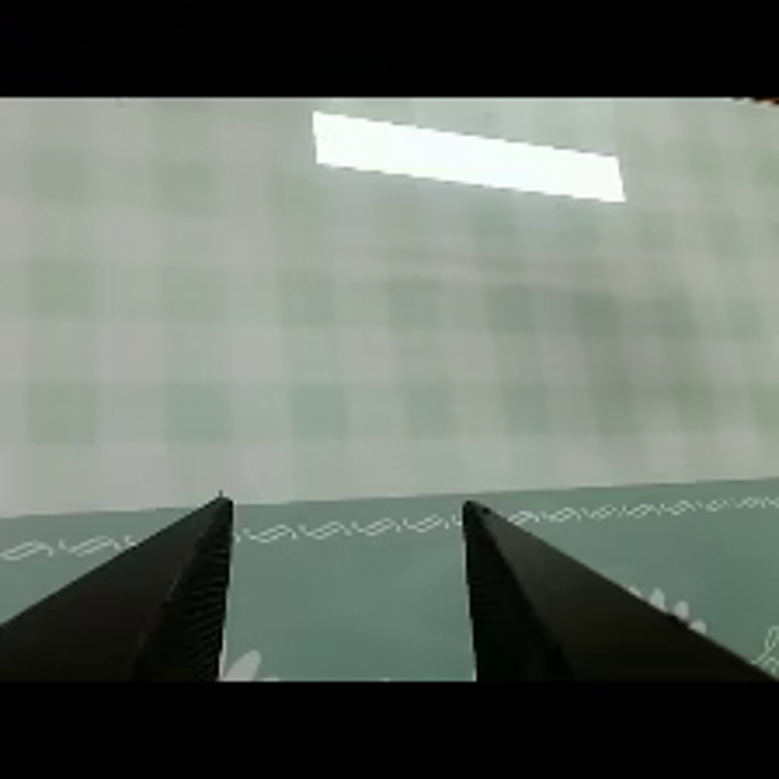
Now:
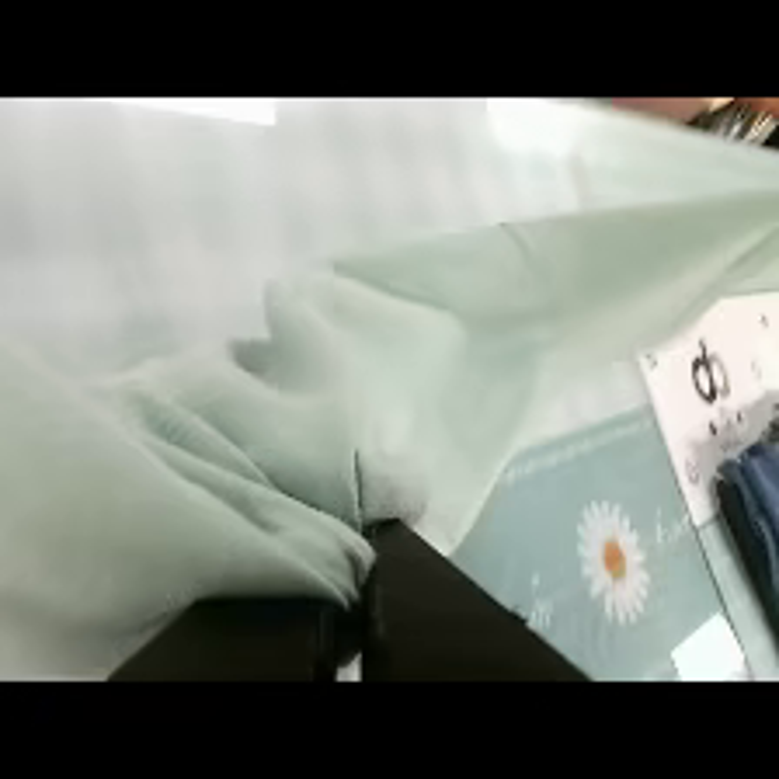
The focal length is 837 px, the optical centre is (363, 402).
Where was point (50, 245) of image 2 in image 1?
[333, 213]
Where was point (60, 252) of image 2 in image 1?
[341, 219]
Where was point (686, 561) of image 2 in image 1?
out of view
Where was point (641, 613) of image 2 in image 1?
out of view
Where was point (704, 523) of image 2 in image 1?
out of view
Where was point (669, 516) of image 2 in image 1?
out of view
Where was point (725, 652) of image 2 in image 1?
out of view
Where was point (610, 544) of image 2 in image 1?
out of view
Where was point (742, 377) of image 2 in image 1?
out of view
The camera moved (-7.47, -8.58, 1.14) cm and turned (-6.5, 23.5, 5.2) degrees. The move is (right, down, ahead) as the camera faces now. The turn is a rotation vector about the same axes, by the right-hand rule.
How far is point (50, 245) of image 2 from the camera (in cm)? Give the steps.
Same point in image 1: (333, 213)
Lens distortion: small
Corrected for the turn = (333, 213) rotated by (6.5, -23.5, -5.2) degrees = (-71, 102)
Disparity in y = 102 - 245 = -143 px
Pixels from centre = 102 - 402 = -300 px
Depth = (focal length * move down - pixels from centre * move ahead) / disparity = (837 * (-8.58) - (-300) * 1.14) / (-143) = (-7181.46 - (-342)) / (-143) = -6839.46 / (-143) = 47.8 cm
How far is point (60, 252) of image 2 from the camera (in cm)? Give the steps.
Same point in image 1: (341, 219)
Lens distortion: small
Corrected for the turn = (341, 219) rotated by (6.5, -23.5, -5.2) degrees = (-60, 109)
Disparity in y = 109 - 252 = -143 px
Pixels from centre = 109 - 402 = -293 px
Depth = (focal length * move down - pixels from centre * move ahead) / disparity = (837 * (-8.58) - (-293) * 1.14) / (-143) = (-7181.46 - (-334.02)) / (-143) = -6847.44 / (-143) = 47.9 cm
